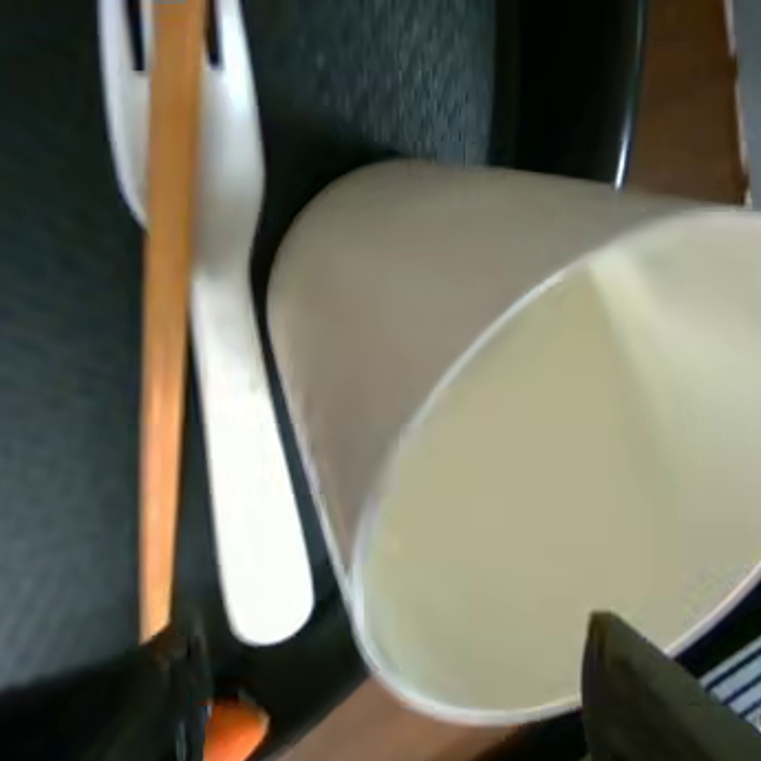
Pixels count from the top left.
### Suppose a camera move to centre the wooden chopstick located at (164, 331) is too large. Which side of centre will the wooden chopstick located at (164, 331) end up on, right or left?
right

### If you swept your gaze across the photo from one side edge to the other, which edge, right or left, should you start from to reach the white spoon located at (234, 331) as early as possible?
left

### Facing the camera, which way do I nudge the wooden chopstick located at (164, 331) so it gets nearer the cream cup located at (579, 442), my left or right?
left

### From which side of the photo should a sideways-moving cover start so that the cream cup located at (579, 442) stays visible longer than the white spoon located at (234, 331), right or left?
left

